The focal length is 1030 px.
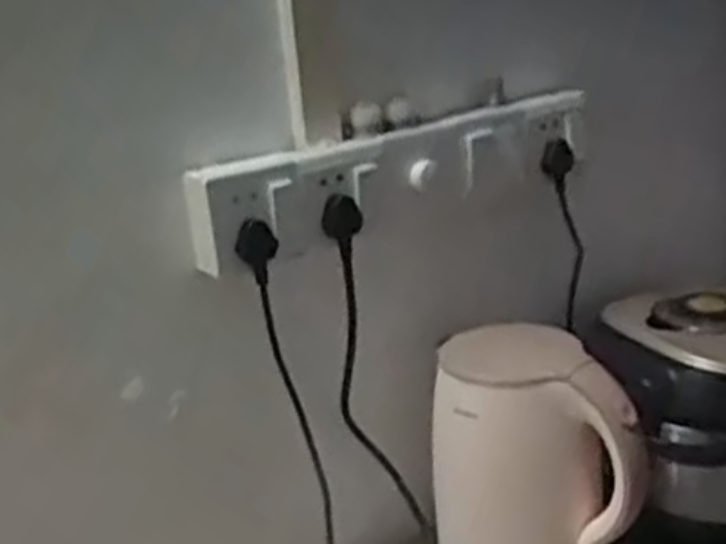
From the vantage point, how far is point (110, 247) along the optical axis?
87.9cm

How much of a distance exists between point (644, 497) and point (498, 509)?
0.124 m

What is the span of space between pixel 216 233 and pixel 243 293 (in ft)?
0.181

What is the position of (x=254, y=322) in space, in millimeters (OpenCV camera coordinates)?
(-91, 43, 863)

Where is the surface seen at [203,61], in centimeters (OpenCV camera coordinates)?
(-13.2, -17.4, 85.7)

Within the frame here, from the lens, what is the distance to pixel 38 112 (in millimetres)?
834

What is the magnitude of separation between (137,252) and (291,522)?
0.282 m

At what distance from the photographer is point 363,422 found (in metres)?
0.976

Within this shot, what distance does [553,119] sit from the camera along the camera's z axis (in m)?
0.977

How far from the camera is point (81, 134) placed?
852mm

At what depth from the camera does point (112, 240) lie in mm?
876

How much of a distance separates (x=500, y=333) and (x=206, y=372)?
25.6 cm

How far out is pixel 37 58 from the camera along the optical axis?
0.817m

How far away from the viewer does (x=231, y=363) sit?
2.912 ft

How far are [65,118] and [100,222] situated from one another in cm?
9.2

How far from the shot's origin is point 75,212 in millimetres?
870

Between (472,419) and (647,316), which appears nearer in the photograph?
(472,419)

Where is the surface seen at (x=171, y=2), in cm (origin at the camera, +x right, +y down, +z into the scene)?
(-15.0, -21.1, 81.5)

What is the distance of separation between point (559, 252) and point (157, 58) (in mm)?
412

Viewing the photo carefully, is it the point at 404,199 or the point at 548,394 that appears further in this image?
the point at 404,199
